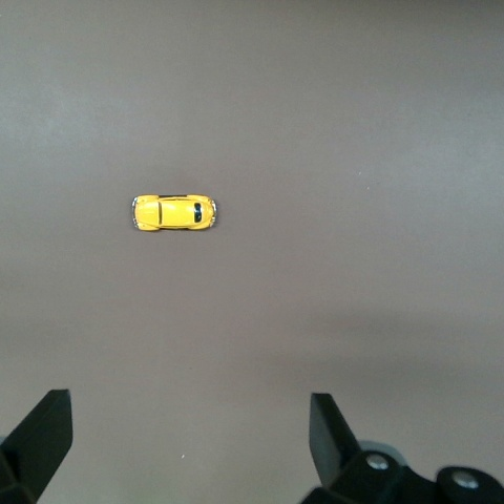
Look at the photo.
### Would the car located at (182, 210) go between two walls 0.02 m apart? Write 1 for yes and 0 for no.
0

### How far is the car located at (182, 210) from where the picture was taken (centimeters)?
About 53 cm

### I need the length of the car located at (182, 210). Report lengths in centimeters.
About 11 cm

